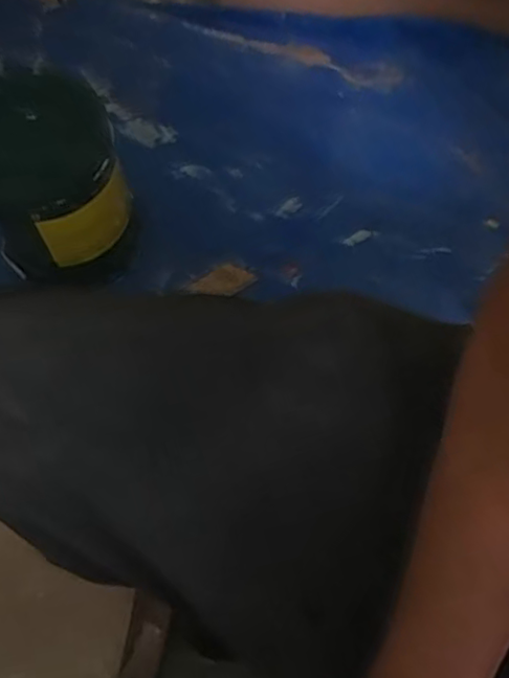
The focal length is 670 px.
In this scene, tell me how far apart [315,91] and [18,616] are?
0.90 metres

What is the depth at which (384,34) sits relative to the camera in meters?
1.10

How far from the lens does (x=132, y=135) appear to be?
1.05m

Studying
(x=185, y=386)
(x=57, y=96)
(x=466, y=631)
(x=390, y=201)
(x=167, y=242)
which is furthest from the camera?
(x=390, y=201)

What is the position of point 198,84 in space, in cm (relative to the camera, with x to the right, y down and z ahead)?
(-9.4, -42.6, 113.9)

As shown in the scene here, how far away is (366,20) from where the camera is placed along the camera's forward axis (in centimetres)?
109.7

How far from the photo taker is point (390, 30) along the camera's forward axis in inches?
43.49

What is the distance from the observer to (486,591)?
288mm

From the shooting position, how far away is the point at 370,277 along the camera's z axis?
35.40 inches

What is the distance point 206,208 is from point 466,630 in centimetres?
76.5

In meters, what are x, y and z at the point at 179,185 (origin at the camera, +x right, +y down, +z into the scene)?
(-0.111, -0.226, 1.002)

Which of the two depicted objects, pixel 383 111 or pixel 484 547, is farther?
pixel 383 111

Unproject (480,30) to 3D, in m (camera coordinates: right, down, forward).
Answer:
(0.370, -0.506, 1.137)

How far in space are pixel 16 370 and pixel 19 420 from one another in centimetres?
2.5

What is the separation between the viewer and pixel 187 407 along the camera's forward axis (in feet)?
1.07

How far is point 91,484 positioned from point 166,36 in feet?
3.34

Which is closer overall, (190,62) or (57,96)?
(57,96)

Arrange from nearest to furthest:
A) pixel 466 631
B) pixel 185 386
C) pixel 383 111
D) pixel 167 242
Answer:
1. pixel 466 631
2. pixel 185 386
3. pixel 167 242
4. pixel 383 111

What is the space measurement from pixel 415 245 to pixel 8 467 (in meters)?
0.71

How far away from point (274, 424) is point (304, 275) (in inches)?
23.61

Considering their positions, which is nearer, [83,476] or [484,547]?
[484,547]

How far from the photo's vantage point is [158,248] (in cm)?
89.4

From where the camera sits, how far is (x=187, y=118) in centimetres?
107.7
